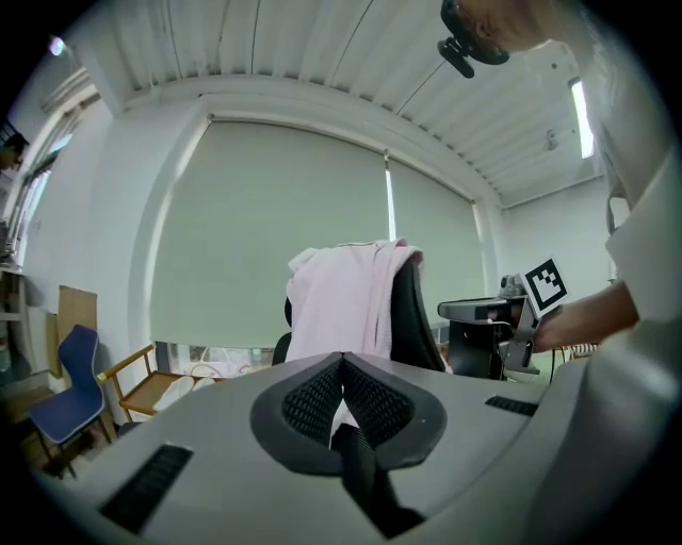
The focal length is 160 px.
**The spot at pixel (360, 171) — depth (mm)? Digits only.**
1346

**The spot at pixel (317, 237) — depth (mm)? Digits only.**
1132

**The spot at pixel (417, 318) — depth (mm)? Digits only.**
151

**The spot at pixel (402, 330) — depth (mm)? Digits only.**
161

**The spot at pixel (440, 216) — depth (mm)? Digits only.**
1693

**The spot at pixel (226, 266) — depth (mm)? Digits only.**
895

